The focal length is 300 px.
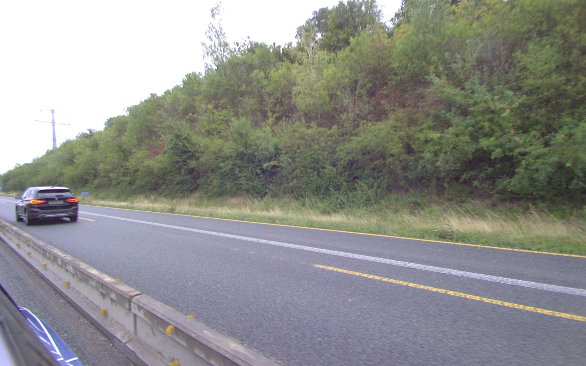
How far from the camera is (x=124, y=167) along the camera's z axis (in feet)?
107

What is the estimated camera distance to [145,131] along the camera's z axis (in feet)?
130

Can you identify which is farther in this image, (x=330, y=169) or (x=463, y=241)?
(x=330, y=169)

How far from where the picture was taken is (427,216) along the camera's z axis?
32.4 ft

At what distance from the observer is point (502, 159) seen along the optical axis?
11129 millimetres

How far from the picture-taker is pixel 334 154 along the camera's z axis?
50.1 ft

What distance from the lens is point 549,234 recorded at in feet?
23.2

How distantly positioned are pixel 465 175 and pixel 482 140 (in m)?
1.37

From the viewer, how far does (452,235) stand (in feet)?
26.7

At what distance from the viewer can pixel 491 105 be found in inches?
408

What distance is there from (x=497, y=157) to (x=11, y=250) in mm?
15435

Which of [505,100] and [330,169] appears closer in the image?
[505,100]

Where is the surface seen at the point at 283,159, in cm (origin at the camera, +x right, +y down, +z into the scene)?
(-31, -123, 1710)

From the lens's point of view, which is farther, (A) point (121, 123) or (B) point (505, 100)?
(A) point (121, 123)

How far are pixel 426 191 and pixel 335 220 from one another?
3851 mm

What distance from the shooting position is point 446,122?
13.5m

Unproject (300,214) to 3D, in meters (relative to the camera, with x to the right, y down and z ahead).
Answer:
(0.52, 1.38, 13.38)

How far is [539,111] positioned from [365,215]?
7.07 m

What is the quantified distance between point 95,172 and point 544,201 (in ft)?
145

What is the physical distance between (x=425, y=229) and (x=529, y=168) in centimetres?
423

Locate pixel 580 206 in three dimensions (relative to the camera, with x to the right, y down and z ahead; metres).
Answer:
(8.57, 0.70, 8.95)

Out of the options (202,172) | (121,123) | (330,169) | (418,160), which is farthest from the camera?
(121,123)

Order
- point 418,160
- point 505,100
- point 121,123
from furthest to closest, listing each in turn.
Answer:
point 121,123, point 418,160, point 505,100
